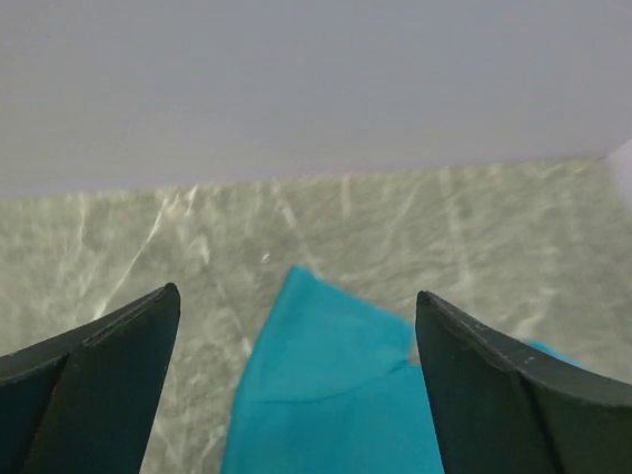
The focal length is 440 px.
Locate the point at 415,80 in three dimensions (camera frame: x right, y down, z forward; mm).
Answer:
(95, -148, 416)

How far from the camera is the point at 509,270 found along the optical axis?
0.543m

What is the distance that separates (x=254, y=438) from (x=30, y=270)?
23.6 centimetres

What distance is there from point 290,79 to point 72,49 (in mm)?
162

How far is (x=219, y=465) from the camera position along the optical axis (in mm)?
344

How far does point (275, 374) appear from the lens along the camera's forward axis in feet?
1.273

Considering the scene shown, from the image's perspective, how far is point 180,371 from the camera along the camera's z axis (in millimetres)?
367

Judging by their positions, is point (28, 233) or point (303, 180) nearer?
point (28, 233)

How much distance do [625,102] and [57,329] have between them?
0.715 meters

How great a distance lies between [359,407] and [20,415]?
36.3 cm

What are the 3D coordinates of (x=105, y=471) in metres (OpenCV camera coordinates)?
(-0.048, 0.054, 0.097)

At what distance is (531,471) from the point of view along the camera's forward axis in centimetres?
7.0

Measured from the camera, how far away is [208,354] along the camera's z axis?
38.0 cm

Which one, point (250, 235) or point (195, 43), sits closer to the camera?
point (195, 43)

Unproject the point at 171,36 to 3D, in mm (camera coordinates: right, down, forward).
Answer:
(-98, -137, 297)

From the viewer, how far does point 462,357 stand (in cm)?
10.3

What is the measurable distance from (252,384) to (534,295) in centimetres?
37.0

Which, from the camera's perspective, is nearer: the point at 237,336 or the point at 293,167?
the point at 237,336

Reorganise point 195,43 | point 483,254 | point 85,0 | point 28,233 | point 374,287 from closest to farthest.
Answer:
point 85,0 → point 195,43 → point 28,233 → point 374,287 → point 483,254

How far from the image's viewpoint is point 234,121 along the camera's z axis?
393mm

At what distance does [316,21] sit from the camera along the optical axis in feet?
1.055

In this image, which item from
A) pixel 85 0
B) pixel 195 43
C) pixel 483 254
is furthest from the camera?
pixel 483 254

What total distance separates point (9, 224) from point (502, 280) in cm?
52.5
